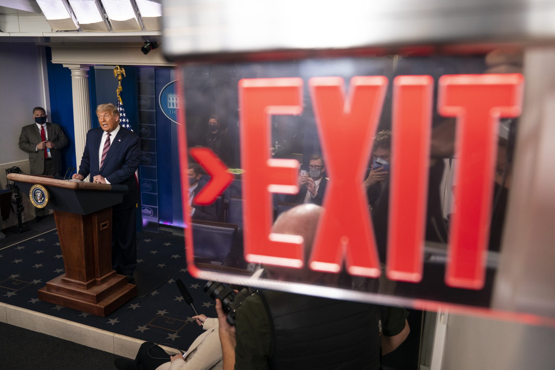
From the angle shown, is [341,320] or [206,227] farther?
[341,320]

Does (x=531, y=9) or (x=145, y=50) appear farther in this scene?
(x=145, y=50)

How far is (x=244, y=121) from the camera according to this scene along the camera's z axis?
66cm

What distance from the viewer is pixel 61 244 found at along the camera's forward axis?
3270 millimetres

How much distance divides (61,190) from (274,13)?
111 inches

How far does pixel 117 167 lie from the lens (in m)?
3.55

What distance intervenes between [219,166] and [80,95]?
4834 millimetres

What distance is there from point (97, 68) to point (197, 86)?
512 cm

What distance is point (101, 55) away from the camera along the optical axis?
440cm

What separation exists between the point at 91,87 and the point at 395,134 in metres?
5.60

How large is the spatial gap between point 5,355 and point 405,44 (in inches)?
130

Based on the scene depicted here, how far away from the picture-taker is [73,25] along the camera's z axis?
3832 mm

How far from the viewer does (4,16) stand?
4.56 m

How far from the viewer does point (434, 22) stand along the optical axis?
0.55 meters

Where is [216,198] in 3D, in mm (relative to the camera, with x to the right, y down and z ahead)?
(-113, 24, 708)

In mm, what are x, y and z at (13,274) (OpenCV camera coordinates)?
(-2677, 904, 3861)

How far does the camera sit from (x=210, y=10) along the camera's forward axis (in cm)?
65

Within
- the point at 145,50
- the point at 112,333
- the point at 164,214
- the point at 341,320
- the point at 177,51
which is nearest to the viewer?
the point at 177,51

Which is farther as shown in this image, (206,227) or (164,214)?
(164,214)

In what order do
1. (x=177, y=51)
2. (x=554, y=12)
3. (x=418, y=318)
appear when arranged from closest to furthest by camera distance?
(x=554, y=12)
(x=177, y=51)
(x=418, y=318)

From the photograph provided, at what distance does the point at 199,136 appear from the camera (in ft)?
2.25

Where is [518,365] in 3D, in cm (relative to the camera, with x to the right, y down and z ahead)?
(43, 32, 67)

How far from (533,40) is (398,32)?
0.18 meters
